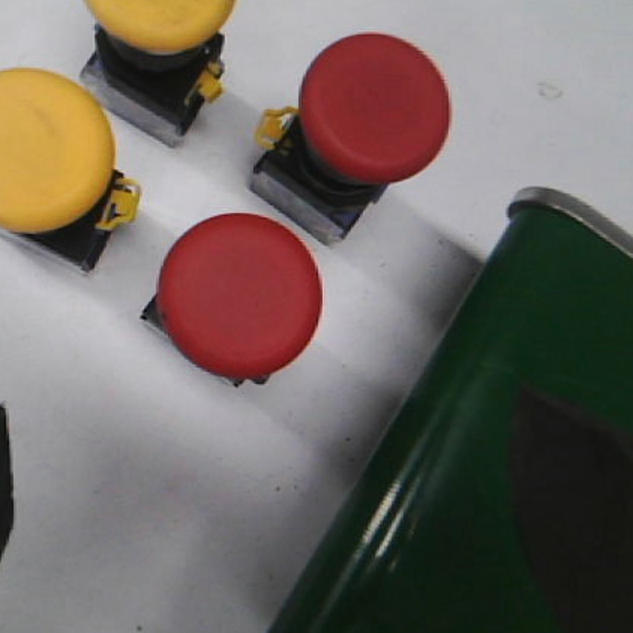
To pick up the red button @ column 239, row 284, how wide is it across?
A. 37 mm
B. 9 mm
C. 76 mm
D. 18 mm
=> A.
